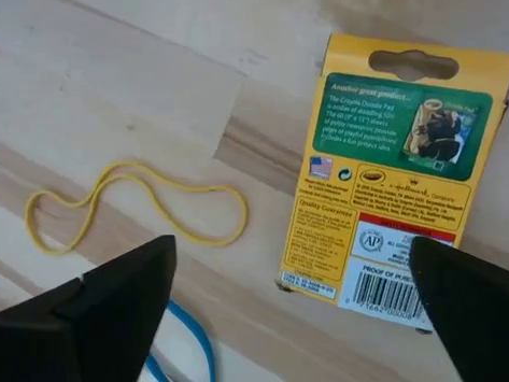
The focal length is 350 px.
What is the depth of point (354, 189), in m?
0.146
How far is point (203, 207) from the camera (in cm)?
18.1
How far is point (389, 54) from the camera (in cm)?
14.1
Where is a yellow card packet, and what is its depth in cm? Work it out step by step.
Pixel: (396, 171)
Edges: (358, 311), (425, 45)
Size in pixels = √((425 - 358)² + (311 - 45)²) = 274 px
True size ≈ 11.3 cm
Depth = focal length · true size / size in pixels = 350 · 11.3 / 274 = 14.4 cm
